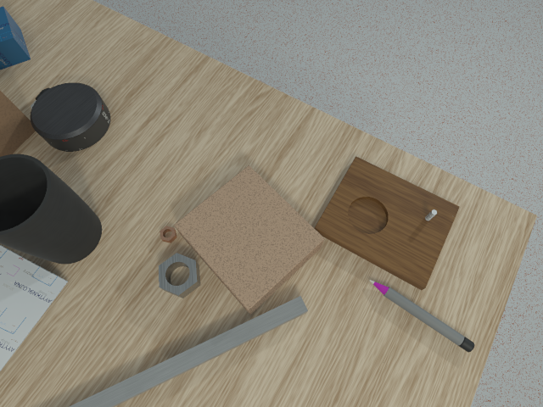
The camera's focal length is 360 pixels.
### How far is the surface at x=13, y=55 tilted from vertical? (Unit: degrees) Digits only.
0

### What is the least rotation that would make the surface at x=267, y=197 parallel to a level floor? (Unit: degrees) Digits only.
0

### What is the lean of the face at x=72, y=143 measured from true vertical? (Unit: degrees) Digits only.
0

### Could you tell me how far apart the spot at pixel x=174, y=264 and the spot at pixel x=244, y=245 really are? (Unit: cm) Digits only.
8.0

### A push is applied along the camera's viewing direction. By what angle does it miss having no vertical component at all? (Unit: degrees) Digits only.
67

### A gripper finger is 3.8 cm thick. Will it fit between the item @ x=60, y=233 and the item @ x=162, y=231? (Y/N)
Y

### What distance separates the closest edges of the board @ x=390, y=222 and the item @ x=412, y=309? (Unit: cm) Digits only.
1.6

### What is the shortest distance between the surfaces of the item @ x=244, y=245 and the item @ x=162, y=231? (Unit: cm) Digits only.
0.5

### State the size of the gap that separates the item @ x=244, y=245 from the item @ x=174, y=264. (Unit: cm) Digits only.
0.6

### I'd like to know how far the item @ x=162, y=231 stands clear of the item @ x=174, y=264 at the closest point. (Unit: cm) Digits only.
2.1

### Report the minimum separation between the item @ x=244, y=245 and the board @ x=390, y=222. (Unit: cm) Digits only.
0.9

